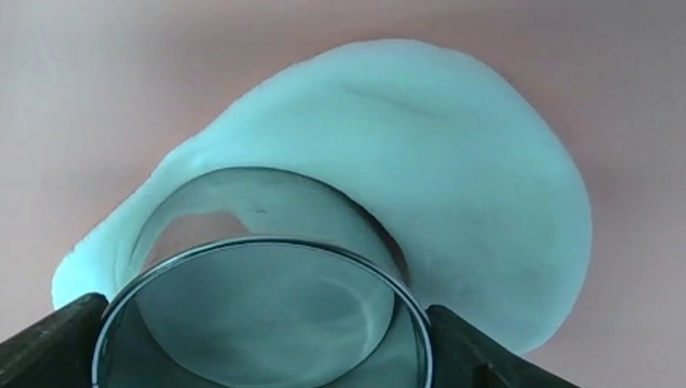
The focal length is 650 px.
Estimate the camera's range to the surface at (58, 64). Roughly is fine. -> 5 inches
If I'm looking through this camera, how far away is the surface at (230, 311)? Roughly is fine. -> 6 inches
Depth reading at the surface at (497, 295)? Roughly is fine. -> 6 inches
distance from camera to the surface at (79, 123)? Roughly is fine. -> 6 inches
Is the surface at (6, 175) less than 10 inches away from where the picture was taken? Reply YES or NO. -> YES
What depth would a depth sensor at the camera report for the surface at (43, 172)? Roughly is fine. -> 6 inches
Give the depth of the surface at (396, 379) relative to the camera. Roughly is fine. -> 6 inches
